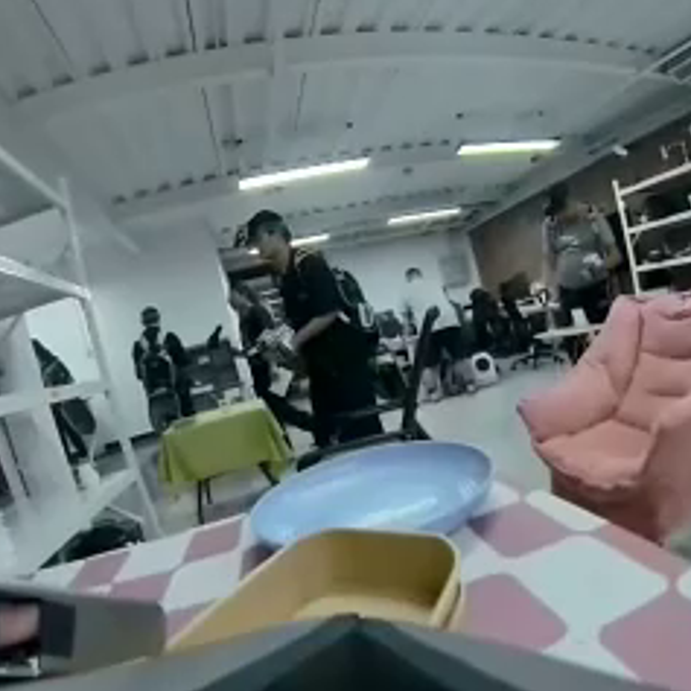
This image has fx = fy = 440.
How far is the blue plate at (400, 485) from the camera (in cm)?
47.0
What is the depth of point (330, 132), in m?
3.724
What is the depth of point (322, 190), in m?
4.930
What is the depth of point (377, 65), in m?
2.505
